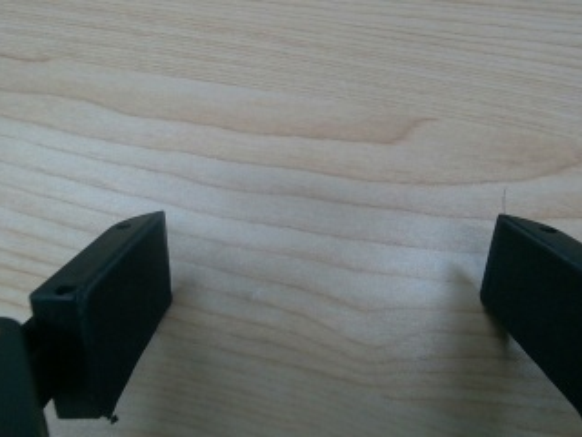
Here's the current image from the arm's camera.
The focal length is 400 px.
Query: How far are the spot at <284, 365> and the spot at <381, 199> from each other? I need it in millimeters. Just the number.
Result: 53
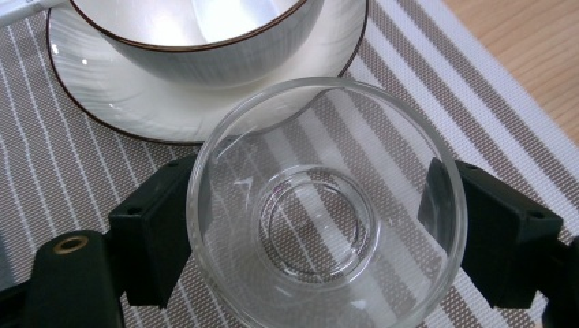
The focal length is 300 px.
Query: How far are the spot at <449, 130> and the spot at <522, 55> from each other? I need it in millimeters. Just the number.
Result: 73
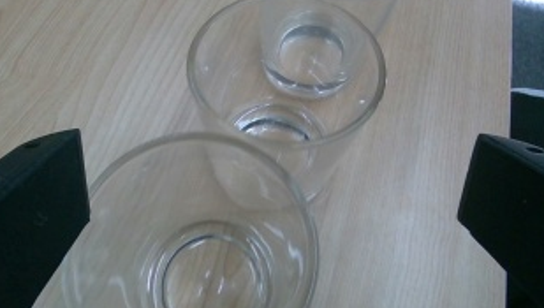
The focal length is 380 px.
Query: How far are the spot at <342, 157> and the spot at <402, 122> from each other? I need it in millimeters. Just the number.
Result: 47
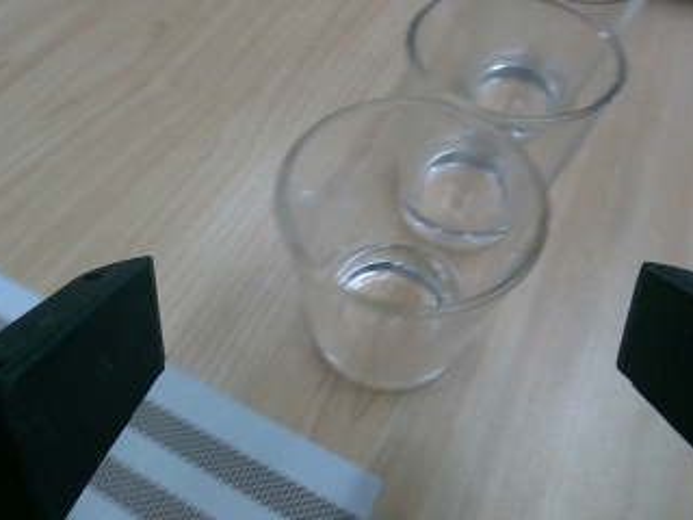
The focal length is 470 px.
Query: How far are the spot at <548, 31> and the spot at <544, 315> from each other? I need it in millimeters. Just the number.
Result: 117
